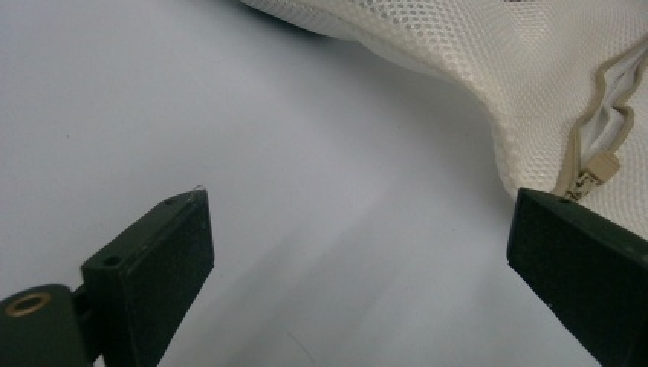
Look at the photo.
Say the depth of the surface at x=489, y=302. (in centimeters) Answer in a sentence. In this image, the depth of the surface at x=489, y=302 is roughly 13.4 cm.
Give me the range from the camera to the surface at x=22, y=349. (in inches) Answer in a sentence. The distance between the lens and the surface at x=22, y=349 is 1.9 in.
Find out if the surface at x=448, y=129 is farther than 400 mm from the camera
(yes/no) no
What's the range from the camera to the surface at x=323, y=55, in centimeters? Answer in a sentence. The surface at x=323, y=55 has a depth from the camera of 20.3 cm.
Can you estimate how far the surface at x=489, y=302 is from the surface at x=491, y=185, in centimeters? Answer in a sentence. The direct distance between the surface at x=491, y=185 and the surface at x=489, y=302 works out to 5.7 cm.
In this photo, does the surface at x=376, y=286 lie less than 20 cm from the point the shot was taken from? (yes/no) yes
